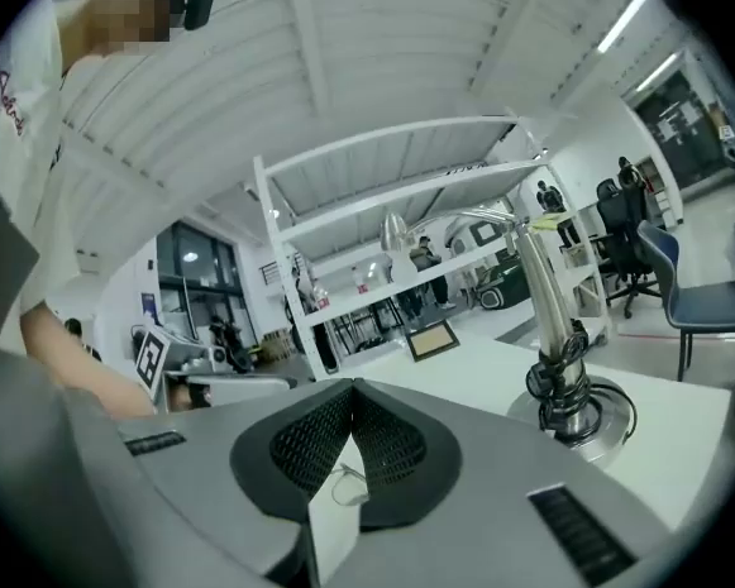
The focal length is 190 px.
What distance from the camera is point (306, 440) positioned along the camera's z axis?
0.068 metres

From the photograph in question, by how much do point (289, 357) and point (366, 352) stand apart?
424.6cm

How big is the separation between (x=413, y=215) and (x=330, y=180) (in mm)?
621

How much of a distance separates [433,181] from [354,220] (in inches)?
18.30

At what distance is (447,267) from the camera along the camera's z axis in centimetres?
83.6

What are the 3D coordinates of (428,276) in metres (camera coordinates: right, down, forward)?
(0.271, -0.077, 0.831)

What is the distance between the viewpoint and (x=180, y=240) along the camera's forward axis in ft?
11.685

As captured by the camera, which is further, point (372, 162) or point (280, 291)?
point (280, 291)

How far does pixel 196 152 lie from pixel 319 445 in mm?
2385

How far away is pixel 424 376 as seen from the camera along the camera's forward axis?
1.536 feet

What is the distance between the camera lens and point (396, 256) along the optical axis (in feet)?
1.058

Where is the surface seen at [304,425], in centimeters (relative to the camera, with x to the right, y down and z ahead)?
(-2.5, 5.5, 6.8)

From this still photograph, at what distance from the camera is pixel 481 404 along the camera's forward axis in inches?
10.87

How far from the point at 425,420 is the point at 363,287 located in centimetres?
121.2

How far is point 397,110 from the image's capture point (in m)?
1.568

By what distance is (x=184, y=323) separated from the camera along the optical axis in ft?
10.060

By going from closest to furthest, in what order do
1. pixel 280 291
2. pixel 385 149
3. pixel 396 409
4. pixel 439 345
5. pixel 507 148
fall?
pixel 396 409
pixel 439 345
pixel 385 149
pixel 507 148
pixel 280 291

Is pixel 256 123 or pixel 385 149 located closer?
pixel 385 149

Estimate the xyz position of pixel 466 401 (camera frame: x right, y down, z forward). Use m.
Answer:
(0.178, 0.194, 0.303)

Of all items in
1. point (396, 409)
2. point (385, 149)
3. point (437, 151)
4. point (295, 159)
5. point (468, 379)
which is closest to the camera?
point (396, 409)

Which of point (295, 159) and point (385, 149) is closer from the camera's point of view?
point (295, 159)

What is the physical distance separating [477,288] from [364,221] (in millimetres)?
882

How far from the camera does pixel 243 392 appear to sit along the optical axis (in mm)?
136
